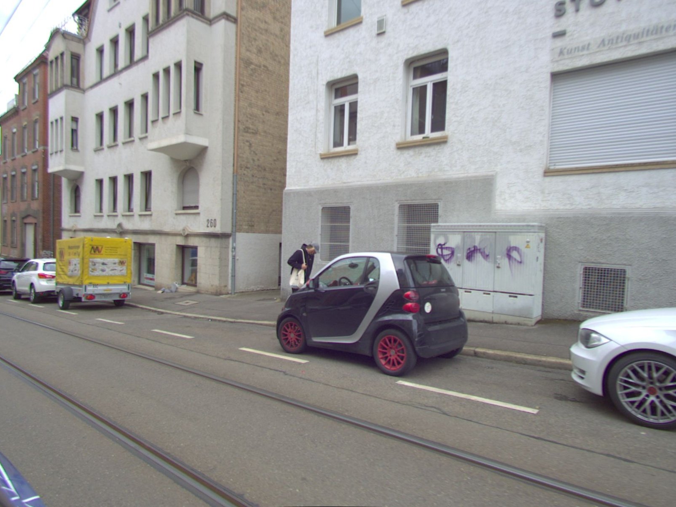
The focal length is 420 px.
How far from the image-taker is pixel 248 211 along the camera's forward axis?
15104 mm

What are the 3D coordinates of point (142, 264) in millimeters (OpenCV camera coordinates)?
(-8856, 479, 18952)

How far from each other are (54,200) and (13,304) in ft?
49.3

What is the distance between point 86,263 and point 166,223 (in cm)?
462

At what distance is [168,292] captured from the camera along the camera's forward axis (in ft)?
53.1

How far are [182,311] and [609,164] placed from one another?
1083 cm

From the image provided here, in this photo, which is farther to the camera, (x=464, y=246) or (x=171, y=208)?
(x=171, y=208)

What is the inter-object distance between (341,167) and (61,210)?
24960 mm

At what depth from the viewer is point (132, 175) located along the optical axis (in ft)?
60.7

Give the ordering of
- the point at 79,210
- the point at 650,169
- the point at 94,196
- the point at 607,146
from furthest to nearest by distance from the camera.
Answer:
the point at 79,210
the point at 94,196
the point at 607,146
the point at 650,169

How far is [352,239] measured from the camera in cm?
1047

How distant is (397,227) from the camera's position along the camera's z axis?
9.65 metres

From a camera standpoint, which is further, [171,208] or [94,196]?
[94,196]

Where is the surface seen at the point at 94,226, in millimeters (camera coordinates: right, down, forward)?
(-12482, -1349, 21376)

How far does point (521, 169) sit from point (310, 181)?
5477mm

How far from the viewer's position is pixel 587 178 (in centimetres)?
726

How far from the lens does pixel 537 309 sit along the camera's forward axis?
726cm

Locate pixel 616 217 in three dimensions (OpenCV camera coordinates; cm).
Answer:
(453, -57, 695)

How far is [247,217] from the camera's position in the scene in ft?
49.5

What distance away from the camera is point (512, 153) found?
806 centimetres

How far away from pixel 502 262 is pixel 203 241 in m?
10.7

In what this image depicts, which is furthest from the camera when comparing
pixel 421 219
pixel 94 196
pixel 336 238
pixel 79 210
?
pixel 79 210

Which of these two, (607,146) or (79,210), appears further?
(79,210)
